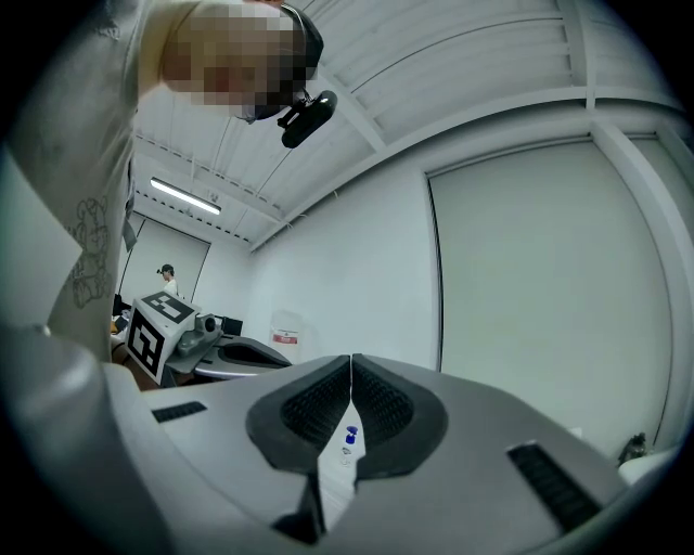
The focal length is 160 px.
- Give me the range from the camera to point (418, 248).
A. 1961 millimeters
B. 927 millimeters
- B
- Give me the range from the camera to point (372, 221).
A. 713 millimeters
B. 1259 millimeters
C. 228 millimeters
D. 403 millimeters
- B
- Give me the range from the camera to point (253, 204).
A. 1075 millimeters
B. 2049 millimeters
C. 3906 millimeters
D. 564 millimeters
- B
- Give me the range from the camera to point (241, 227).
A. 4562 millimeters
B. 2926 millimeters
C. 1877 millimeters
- B
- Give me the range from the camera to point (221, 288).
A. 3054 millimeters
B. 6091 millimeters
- A
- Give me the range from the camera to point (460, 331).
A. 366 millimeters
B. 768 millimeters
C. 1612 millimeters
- B
